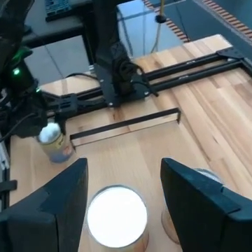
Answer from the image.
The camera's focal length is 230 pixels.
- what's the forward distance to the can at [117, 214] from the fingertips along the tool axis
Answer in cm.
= 10.6
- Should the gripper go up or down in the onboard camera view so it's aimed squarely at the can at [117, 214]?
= down
